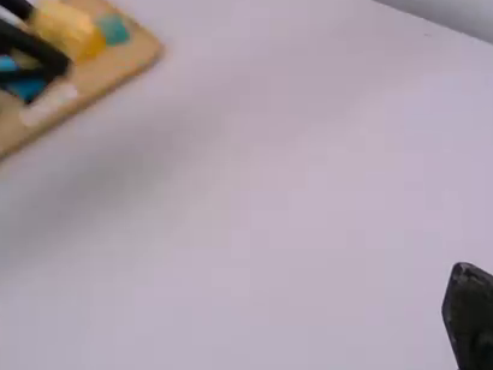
does the paler yellow block near [65, 27] fall within 60 cm of gripper tips
Return JSON.
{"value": true}
